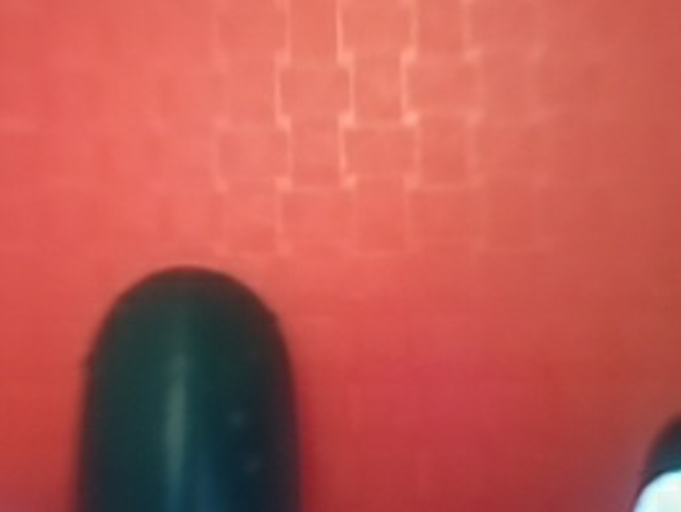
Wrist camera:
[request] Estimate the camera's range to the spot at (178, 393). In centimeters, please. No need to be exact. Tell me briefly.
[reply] Measured from the camera, the spot at (178, 393) is 9 centimeters away.
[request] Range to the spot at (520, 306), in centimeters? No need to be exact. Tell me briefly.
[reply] The depth of the spot at (520, 306) is 11 centimeters.
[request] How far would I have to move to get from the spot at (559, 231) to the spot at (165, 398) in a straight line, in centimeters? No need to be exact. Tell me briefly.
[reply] The distance of the spot at (559, 231) from the spot at (165, 398) is about 5 centimeters.
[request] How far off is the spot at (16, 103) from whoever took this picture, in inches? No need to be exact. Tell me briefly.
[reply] Measured from the camera, the spot at (16, 103) is 4 inches away.
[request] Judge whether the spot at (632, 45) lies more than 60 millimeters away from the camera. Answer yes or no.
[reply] yes
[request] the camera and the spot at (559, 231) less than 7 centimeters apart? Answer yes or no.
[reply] no
